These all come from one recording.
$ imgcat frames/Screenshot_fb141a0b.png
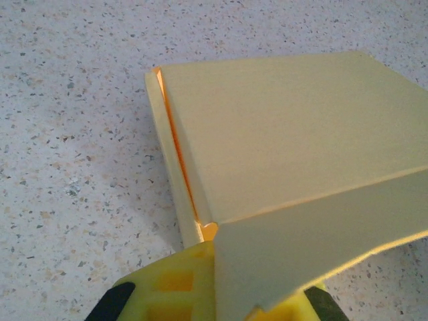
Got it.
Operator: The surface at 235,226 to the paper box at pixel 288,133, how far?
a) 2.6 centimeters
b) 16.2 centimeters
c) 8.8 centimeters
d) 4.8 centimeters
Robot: d
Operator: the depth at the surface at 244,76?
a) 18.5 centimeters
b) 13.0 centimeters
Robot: b
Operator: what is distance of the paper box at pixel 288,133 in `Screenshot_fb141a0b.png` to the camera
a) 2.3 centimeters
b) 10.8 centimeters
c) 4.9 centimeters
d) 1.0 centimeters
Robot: b
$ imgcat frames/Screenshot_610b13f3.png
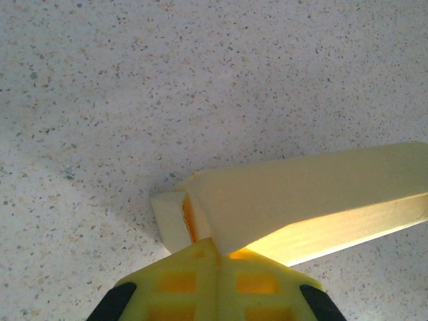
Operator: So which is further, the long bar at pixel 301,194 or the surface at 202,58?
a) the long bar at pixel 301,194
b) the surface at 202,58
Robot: b
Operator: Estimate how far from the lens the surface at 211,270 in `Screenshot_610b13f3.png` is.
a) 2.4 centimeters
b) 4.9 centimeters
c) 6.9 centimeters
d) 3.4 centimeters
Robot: c
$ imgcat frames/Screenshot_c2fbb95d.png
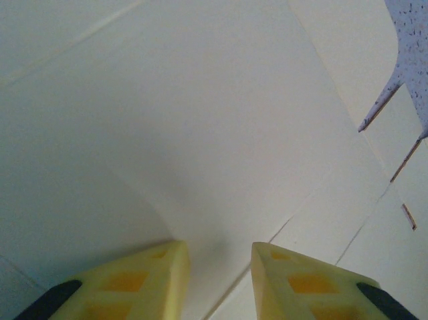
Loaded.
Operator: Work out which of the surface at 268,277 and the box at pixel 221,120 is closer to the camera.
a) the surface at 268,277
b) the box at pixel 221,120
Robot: a
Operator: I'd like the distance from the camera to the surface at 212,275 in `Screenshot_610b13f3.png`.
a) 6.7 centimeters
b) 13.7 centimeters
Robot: a
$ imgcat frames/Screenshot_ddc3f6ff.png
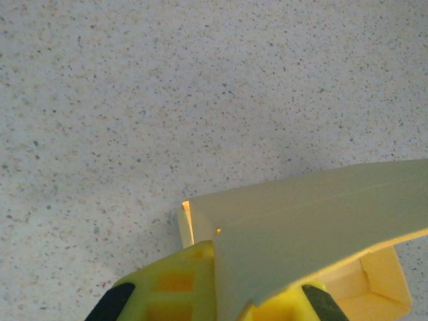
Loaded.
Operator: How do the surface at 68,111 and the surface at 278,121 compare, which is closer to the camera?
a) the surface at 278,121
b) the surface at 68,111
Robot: b
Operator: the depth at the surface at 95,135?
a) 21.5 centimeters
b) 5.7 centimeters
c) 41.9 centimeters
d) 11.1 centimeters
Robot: a
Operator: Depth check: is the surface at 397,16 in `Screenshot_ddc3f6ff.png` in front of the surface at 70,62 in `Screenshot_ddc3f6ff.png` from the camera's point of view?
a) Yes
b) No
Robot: b
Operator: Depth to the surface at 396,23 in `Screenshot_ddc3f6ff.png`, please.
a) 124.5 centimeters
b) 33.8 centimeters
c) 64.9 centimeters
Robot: b
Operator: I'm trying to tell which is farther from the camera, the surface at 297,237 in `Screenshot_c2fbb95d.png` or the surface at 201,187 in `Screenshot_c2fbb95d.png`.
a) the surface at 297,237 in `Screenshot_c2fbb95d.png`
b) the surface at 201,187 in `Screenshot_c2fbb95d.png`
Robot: a
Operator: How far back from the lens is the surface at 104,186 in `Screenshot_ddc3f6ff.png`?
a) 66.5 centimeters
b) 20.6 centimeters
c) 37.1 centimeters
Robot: b
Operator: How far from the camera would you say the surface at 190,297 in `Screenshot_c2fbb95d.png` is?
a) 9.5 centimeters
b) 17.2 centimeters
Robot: a
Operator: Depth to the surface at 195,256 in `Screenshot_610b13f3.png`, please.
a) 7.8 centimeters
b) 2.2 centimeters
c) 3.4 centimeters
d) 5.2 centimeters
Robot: a
